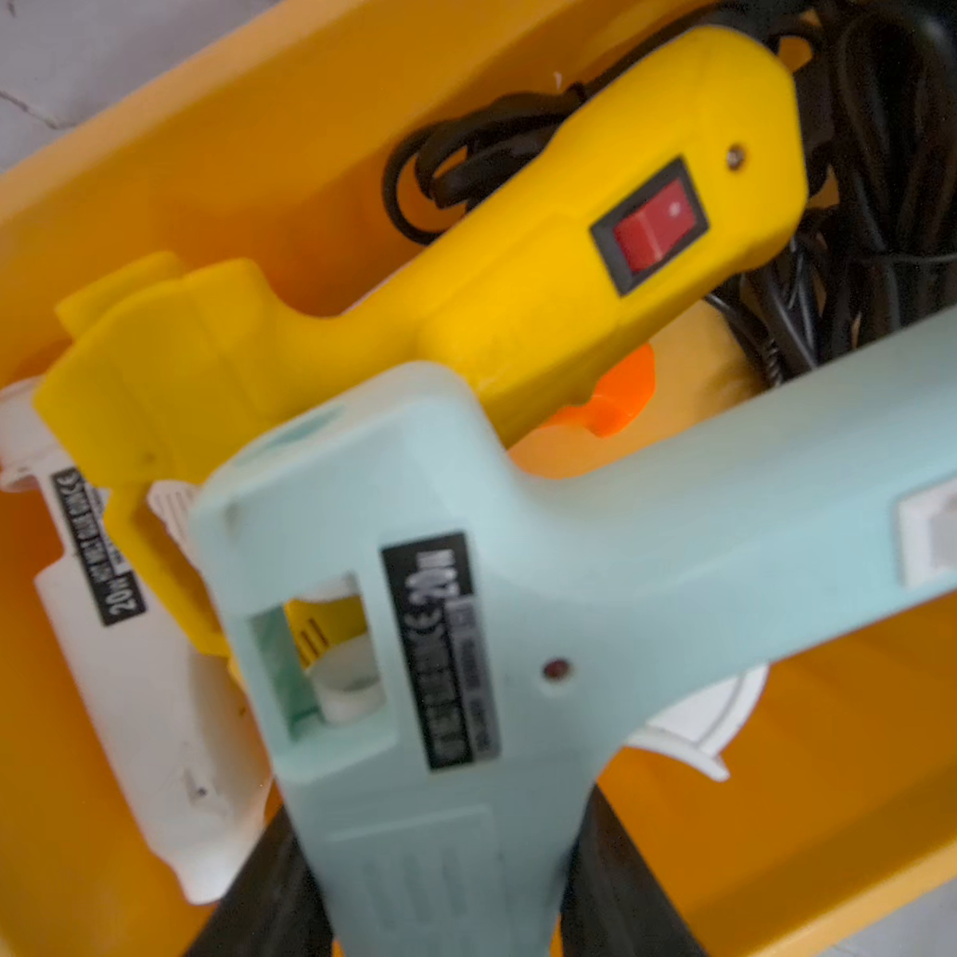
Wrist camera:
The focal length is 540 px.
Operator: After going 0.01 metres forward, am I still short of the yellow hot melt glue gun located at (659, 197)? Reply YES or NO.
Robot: YES.
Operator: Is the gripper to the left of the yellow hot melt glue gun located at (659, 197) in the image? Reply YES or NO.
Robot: YES.
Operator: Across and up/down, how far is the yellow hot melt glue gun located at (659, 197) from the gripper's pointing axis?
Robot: Right 0.029 metres, up 0.089 metres.
